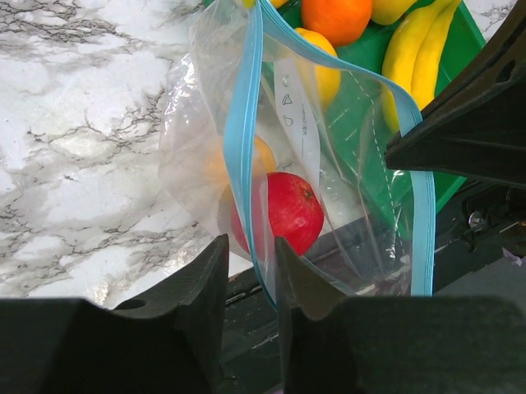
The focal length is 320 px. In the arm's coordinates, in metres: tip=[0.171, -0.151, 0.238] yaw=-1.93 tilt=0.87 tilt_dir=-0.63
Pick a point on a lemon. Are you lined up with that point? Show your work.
Lemon: pixel (327, 77)
Where the gripper would land if lowered straight down: (199, 209)
Offset right in the image ≈ 0.124 m
Offset up in the image ≈ 0.137 m
Image right, in the arm's axes = (cos(yaw), sin(yaw)) = (cos(-1.93), sin(-1.93)) = (-0.352, -0.936)
Image up, in the arm's axes = (-sin(yaw), cos(yaw)) = (0.936, -0.352)
Move = offset right × image right + offset up × image up = 0.124 × (-0.352, -0.936) + 0.137 × (0.936, -0.352) = (0.085, -0.164) m
Target = tip + move = (0.171, -0.151) + (0.085, -0.164) = (0.256, -0.315) m
Length of the move = √(0.085² + (-0.164)²) = 0.185 m
Lined up (within 0.02 m)? 0.185 ≥ 0.02, so no
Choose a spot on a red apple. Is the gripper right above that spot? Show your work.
Red apple: pixel (294, 208)
Where the gripper would land if lowered straight down: (199, 209)
Offset right in the image ≈ 0.058 m
Offset up in the image ≈ 0.008 m
Image right, in the arm's axes = (cos(yaw), sin(yaw)) = (cos(-1.93), sin(-1.93)) = (-0.352, -0.936)
Image up, in the arm's axes = (-sin(yaw), cos(yaw)) = (0.936, -0.352)
Move = offset right × image right + offset up × image up = 0.058 × (-0.352, -0.936) + 0.008 × (0.936, -0.352) = (-0.013, -0.057) m
Target = tip + move = (0.171, -0.151) + (-0.013, -0.057) = (0.158, -0.208) m
Length of the move = √((-0.013)² + (-0.057)²) = 0.058 m
Lined up (within 0.02 m)? 0.058 ≥ 0.02, so no
